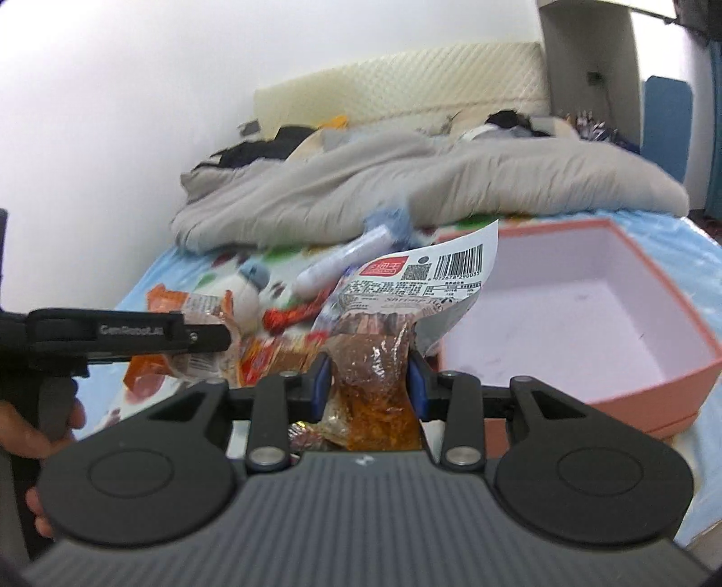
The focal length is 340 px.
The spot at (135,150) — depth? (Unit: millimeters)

1408 mm.

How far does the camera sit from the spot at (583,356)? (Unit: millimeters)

384 mm.

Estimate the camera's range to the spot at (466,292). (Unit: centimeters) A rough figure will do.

17 cm.

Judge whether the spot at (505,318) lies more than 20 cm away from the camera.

Yes.

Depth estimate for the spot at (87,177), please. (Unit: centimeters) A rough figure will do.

111 cm.

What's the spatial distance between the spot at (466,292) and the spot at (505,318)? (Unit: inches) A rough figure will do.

15 in.

